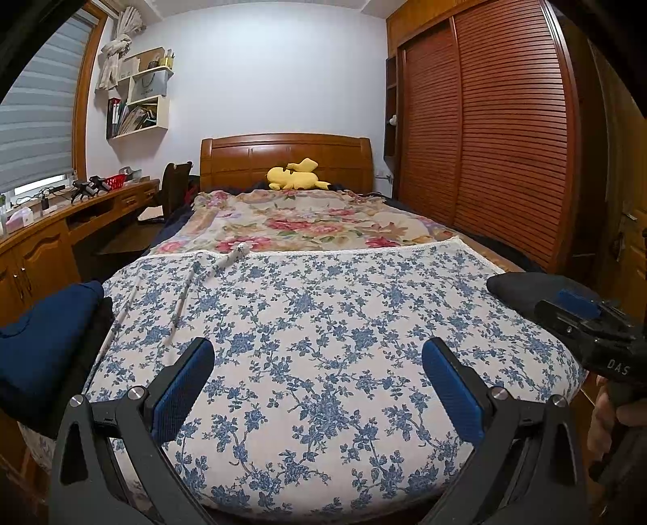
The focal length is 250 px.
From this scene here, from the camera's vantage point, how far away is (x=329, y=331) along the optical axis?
46.4 cm

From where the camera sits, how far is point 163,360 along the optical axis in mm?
336

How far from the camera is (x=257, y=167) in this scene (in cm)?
181.5

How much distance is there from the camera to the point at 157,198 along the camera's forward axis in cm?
159.9

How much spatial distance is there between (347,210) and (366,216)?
18.2 cm

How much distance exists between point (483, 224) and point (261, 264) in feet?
3.361

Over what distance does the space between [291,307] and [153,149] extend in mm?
2086

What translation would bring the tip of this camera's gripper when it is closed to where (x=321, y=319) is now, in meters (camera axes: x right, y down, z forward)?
(0.008, 0.058, 0.366)

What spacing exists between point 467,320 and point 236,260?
2.155ft

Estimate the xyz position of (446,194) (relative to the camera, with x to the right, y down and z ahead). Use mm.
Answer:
(740, -452, 1263)

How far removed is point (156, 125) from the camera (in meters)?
1.394

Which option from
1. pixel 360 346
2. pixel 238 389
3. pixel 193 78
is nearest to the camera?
pixel 238 389

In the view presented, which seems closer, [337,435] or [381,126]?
[337,435]

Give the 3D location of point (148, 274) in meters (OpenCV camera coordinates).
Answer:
(-0.517, 0.003, 0.638)

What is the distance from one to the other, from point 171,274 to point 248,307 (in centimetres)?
30.7

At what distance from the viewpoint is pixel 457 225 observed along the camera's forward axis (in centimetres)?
119.6

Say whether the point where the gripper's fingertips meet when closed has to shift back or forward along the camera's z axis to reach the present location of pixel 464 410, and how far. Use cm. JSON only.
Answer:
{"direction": "back", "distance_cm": 5.7}

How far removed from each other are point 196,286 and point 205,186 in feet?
4.920

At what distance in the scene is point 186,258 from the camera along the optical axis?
29.73 inches

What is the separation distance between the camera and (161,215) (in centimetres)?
138.1

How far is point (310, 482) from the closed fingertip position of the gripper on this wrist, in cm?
20.8

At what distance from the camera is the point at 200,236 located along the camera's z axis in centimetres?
97.5

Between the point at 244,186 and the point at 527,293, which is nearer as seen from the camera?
the point at 527,293

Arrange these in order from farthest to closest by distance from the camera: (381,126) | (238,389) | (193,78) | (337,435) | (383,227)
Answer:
(381,126) → (193,78) → (383,227) → (238,389) → (337,435)

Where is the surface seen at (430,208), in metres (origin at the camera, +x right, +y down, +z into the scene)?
(0.709, -0.406, 1.441)

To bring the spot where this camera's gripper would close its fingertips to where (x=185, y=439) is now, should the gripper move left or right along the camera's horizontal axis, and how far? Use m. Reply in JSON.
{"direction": "left", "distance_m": 0.161}

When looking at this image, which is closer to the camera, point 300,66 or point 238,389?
point 238,389
